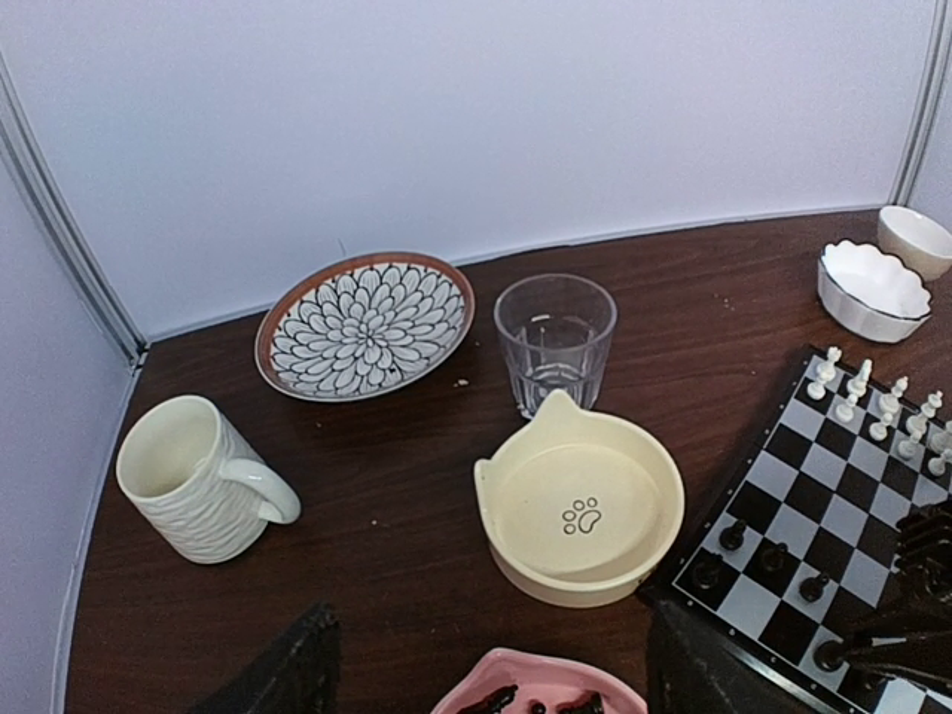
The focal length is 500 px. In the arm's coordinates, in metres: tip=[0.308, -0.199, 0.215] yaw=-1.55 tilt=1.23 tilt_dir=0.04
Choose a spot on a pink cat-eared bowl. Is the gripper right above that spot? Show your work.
Pink cat-eared bowl: pixel (546, 680)
Spot straight below the gripper: below the image
Gap right in the image: about 0.015 m
Gap up in the image: about 0.024 m
Image right, in the arm's axes = (cos(yaw), sin(yaw)) = (cos(-1.55), sin(-1.55)) = (0.021, -1.000)
Image up, in the arm's axes = (-sin(yaw), cos(yaw)) = (1.000, 0.021)
Move = gap right * image right + gap up * image up = 0.015 * (0.021, -1.000) + 0.024 * (1.000, 0.021) = (0.024, -0.014) m
New position = tip + move = (0.308, -0.199) + (0.024, -0.014) = (0.332, -0.213) m
Length of the move = sqrt(0.024^2 + (-0.014)^2) = 0.028 m
Lined up (within 0.02 m)? 0.028 >= 0.02, so no
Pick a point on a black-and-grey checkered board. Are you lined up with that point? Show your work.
Black-and-grey checkered board: pixel (824, 491)
Spot straight below the gripper: below the image
Gap right in the image: about 0.222 m
Gap up in the image: about 0.123 m
Image right, in the arm's axes = (cos(yaw), sin(yaw)) = (cos(-1.55), sin(-1.55)) = (0.021, -1.000)
Image up, in the arm's axes = (-sin(yaw), cos(yaw)) = (1.000, 0.021)
Move = gap right * image right + gap up * image up = 0.222 * (0.021, -1.000) + 0.123 * (1.000, 0.021) = (0.128, -0.219) m
New position = tip + move = (0.308, -0.199) + (0.128, -0.219) = (0.436, -0.418) m
Length of the move = sqrt(0.128^2 + (-0.219)^2) = 0.254 m
Lined up (within 0.02 m)? 0.254 >= 0.02, so no
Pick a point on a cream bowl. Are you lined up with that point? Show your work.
Cream bowl: pixel (580, 494)
Spot straight below the gripper: below the image
Gap right in the image: about 0.045 m
Gap up in the image: about 0.148 m
Image right, in the arm's axes = (cos(yaw), sin(yaw)) = (cos(-1.55), sin(-1.55)) = (0.021, -1.000)
Image up, in the arm's axes = (-sin(yaw), cos(yaw)) = (1.000, 0.021)
Move = gap right * image right + gap up * image up = 0.045 * (0.021, -1.000) + 0.148 * (1.000, 0.021) = (0.149, -0.042) m
New position = tip + move = (0.308, -0.199) + (0.149, -0.042) = (0.457, -0.241) m
Length of the move = sqrt(0.149^2 + (-0.042)^2) = 0.155 m
Lined up (within 0.02 m)? 0.155 >= 0.02, so no
